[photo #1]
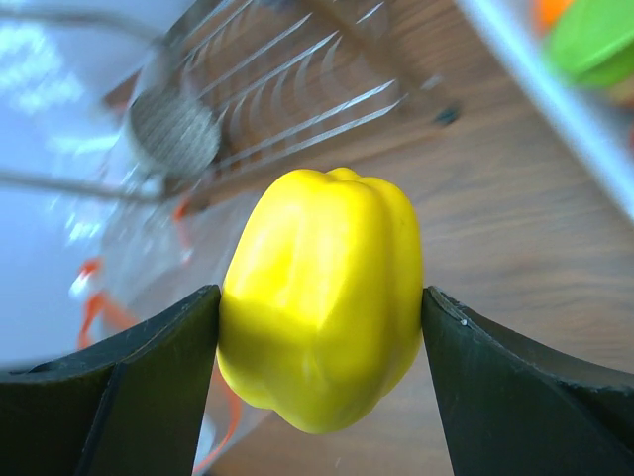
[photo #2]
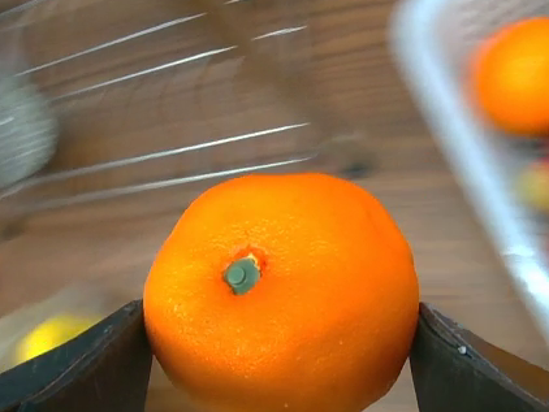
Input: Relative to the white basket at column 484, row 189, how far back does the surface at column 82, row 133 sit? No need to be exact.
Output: 26 cm
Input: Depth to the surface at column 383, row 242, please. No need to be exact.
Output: 12 cm
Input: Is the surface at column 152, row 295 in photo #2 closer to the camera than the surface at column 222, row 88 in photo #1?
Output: yes
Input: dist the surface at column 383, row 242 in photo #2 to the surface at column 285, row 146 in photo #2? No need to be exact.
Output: 34 cm
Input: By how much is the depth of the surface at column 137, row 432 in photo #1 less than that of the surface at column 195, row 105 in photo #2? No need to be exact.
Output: 42 cm
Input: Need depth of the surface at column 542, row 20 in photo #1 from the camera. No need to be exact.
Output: 25 cm
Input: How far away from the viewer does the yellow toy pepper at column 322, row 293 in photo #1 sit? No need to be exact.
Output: 11 cm
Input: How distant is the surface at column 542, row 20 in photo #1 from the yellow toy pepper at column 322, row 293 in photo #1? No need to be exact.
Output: 25 cm
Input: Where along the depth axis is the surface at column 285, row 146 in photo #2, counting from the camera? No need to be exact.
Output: 45 cm
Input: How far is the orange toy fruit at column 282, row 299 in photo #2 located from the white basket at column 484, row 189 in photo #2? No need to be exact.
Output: 21 cm
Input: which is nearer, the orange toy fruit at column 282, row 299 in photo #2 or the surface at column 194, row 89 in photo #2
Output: the orange toy fruit at column 282, row 299 in photo #2
